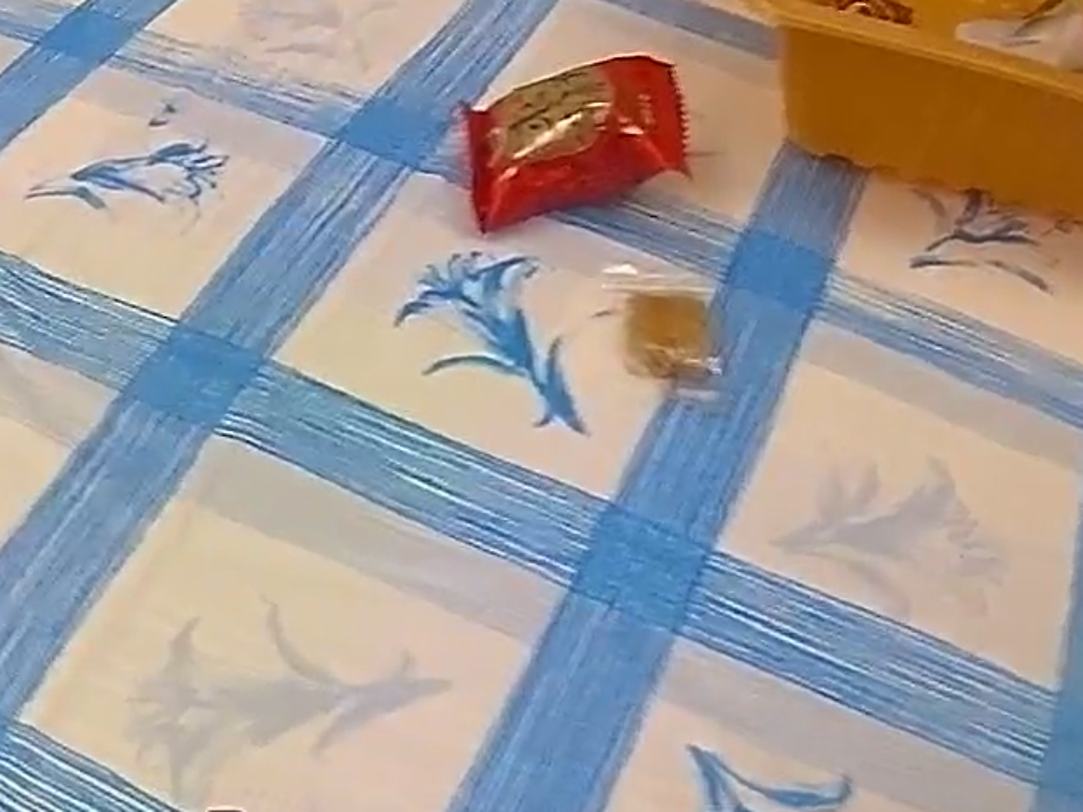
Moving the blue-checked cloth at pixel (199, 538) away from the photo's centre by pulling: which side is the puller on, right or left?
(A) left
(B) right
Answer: (A) left
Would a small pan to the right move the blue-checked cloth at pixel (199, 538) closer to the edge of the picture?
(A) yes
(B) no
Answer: (A) yes
